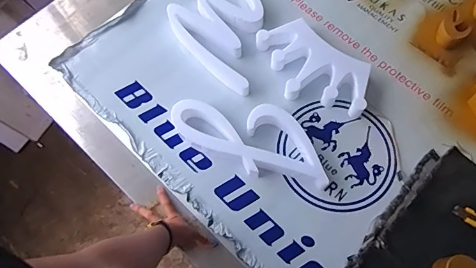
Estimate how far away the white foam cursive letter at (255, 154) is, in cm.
76.6
